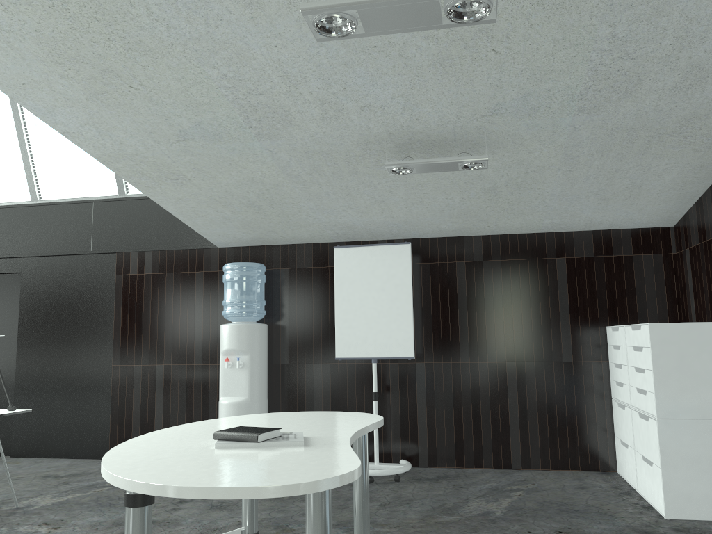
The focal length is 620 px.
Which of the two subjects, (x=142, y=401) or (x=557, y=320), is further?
(x=142, y=401)

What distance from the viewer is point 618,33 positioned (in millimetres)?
2729

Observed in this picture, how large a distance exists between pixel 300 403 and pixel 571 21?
3957mm

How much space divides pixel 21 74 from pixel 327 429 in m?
2.34

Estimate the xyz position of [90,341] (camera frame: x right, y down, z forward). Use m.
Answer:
(-2.60, 0.73, 6.03)

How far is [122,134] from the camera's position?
12.1 feet

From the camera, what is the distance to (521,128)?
11.7 ft

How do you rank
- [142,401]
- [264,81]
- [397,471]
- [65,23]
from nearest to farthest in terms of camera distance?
[65,23]
[264,81]
[397,471]
[142,401]

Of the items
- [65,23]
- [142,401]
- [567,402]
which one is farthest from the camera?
[142,401]

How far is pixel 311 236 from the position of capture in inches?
218

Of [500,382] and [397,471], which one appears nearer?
[397,471]

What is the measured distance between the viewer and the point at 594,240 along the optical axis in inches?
206

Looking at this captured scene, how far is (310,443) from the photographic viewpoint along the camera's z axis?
217 cm

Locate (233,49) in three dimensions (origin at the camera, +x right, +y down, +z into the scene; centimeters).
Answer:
(-57, -102, 288)

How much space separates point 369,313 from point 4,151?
13.8 feet

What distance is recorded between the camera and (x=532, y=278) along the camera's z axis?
528cm

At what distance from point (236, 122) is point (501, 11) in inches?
63.6

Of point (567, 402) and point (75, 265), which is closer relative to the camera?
point (567, 402)

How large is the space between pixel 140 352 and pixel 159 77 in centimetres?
347

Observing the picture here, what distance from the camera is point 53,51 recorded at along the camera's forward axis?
291 cm

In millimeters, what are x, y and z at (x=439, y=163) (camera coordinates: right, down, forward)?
(490, -608, 3605)

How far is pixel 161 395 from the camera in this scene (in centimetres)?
581

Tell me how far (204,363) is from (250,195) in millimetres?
1966
